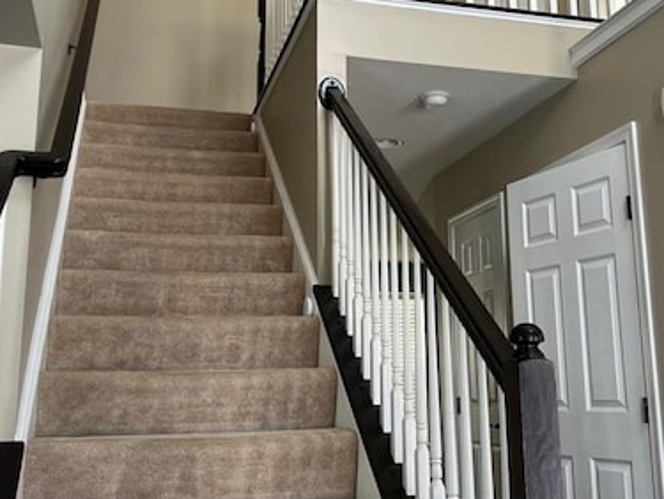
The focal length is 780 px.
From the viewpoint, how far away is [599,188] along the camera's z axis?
9.72 ft

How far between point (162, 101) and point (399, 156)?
238cm

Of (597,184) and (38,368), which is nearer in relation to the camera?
(38,368)

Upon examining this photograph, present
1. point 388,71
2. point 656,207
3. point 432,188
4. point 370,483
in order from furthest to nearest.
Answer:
1. point 432,188
2. point 388,71
3. point 656,207
4. point 370,483

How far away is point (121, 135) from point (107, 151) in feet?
0.97

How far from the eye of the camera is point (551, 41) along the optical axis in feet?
10.9

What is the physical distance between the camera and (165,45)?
6.14m

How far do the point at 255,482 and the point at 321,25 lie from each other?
176 centimetres

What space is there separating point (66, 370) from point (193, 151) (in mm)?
2078

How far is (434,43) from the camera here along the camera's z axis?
3195 millimetres

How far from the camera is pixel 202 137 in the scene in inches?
184

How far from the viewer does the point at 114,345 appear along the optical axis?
2.77 metres

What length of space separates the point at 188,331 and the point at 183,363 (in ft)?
0.37

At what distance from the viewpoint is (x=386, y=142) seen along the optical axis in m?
4.27

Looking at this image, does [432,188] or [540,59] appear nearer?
[540,59]

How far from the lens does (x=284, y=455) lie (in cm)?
239

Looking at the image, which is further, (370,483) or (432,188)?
(432,188)

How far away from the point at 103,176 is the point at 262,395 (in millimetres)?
1857

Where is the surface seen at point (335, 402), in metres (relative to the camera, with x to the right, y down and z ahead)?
(0.01, 0.51, 2.66)

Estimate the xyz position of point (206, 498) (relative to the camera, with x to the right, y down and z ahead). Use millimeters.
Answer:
(-356, 708, 2304)

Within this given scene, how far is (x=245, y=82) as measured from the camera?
630cm

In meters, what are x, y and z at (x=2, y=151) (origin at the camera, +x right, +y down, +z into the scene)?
(-0.90, -0.27, 2.19)

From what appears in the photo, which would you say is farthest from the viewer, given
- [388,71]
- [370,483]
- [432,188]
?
[432,188]
